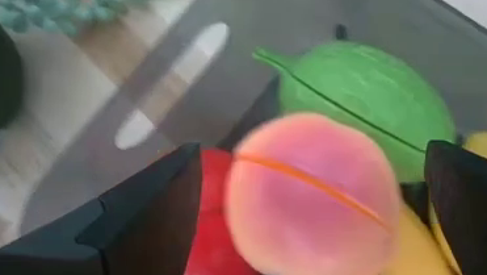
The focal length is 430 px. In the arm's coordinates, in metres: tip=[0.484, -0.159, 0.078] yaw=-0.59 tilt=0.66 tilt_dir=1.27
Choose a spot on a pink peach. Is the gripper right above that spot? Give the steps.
Pink peach: pixel (310, 203)
Where the gripper would land: (320, 160)
Gap right in the image ≈ -0.002 m
Gap up in the image ≈ -0.011 m
Image right, in the arm's axes = (cos(yaw), sin(yaw)) = (cos(-0.59), sin(-0.59)) = (0.831, -0.556)
Image up, in the arm's axes = (-sin(yaw), cos(yaw)) = (0.556, 0.831)
Move = gap right × image right + gap up × image up = -0.002 × (0.831, -0.556) + (-0.011) × (0.556, 0.831) = (-0.008, -0.008) m
Goal = tip + move = (0.484, -0.159) + (-0.008, -0.008) = (0.476, -0.167) m
Distance to move = √((-0.008)² + (-0.008)²) = 0.011 m
Lined up (within 0.02 m)? 0.011 < 0.02, so yes
